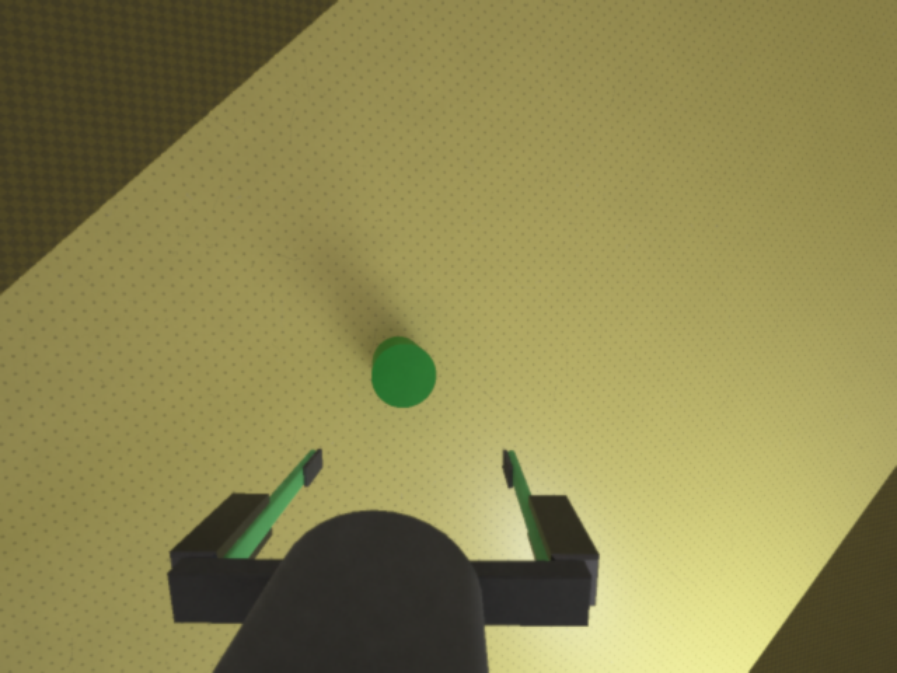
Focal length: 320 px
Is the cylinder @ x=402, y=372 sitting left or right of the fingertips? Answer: In this image, the cylinder @ x=402, y=372 sits on the gripper's left.
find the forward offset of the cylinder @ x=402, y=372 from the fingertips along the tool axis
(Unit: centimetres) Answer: The fingertips would come level with the cylinder @ x=402, y=372 after a forward move of 5.5 centimetres.
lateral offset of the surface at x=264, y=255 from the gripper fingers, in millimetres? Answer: To line the gripper up with the surface at x=264, y=255, it needs to move 126 millimetres left.
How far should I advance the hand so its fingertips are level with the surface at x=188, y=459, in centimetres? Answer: Counting only the direction the gripper points, the surface at x=188, y=459 is ahead of the jaw tips by 7.7 centimetres.
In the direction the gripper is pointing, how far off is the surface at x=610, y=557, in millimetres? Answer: Along the tool axis, the surface at x=610, y=557 sits beyond the tool tip by 156 millimetres.
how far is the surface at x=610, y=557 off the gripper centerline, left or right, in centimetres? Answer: Laterally, the surface at x=610, y=557 lies away from the gripper tips by 19.3 centimetres right.
